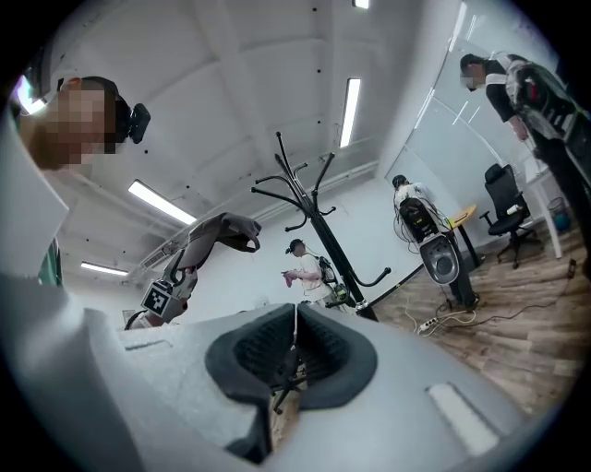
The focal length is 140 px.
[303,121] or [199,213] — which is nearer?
[303,121]

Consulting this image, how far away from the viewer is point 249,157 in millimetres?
2687

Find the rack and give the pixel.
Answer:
(309,206)

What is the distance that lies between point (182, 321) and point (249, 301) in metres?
2.322

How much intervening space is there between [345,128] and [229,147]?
85.32 inches

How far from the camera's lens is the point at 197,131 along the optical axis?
1.688m

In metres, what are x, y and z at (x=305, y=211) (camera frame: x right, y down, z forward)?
(0.035, -0.094, 0.561)

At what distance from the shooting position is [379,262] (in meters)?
2.777

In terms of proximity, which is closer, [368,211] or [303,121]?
[303,121]

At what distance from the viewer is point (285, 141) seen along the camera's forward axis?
107.89 inches

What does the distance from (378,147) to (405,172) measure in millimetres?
985

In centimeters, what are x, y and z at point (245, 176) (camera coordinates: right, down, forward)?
(-123.2, -139.5, 308.2)

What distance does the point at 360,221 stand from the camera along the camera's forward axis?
313.1cm

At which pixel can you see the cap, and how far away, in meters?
(223, 230), 0.366 meters

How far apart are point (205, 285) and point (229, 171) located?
113.66 inches

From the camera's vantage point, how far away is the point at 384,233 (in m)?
2.939

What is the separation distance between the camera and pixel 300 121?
94.88 inches

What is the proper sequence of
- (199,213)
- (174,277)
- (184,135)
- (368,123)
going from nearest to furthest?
(174,277), (184,135), (368,123), (199,213)

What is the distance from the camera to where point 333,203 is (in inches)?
132.89
